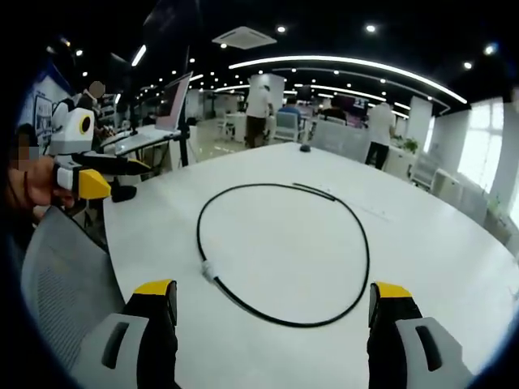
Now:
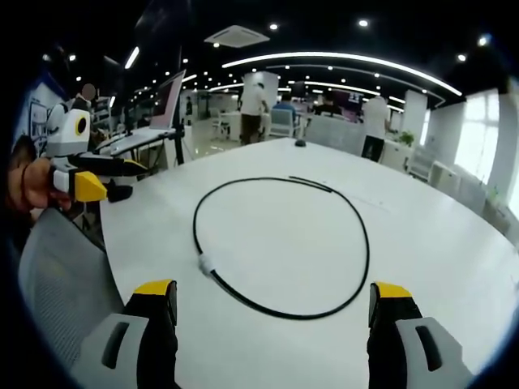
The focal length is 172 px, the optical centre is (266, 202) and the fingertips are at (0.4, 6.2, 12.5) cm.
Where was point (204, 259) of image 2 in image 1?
[207, 266]
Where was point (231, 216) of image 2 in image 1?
[235, 222]
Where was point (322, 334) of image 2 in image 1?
[322, 342]
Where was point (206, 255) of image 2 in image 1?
[209, 262]
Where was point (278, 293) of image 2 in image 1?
[279, 301]
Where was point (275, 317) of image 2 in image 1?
[276, 324]
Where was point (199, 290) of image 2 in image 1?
[201, 295]
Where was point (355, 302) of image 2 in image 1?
[355, 310]
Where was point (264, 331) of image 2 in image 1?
[265, 337]
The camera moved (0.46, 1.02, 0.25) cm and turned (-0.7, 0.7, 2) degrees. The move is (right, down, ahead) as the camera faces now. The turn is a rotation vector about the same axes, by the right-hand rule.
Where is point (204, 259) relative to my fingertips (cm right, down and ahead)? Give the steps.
Match in image 1: (207, 266)
Lens distortion: small
With the camera's turn undone = (207, 266) rotated by (0.7, -0.7, -2) degrees = (207, 266)
Parallax in y = 266 - 259 = 7 px, too small to triangulate
Estimated depth ≈ 24.2 cm
Right of the camera ≈ -9.6 cm
Down from the camera ≈ 8.8 cm
Offset = (right, down, depth) - fingertips = (-9.6, 8.8, 24.2) - (0.4, 6.2, 12.5) = (-10.0, 2.6, 11.7) cm
Would the fingertips close on that exact spot? no
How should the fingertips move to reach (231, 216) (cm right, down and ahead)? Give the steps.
Match in image 1: (235, 222)
Lens distortion: small
With the camera's turn undone = (235, 222) rotated by (0.7, -0.7, -2) degrees = (234, 221)
Parallax in y = 221 - 216 = 5 px, too small to triangulate
Estimated depth ≈ 36.7 cm
Right of the camera ≈ -7.7 cm
Down from the camera ≈ 3.2 cm
Offset = (right, down, depth) - fingertips = (-7.7, 3.2, 36.7) - (0.4, 6.2, 12.5) = (-8.1, -3.0, 24.2) cm
Would the fingertips close on that exact spot? no
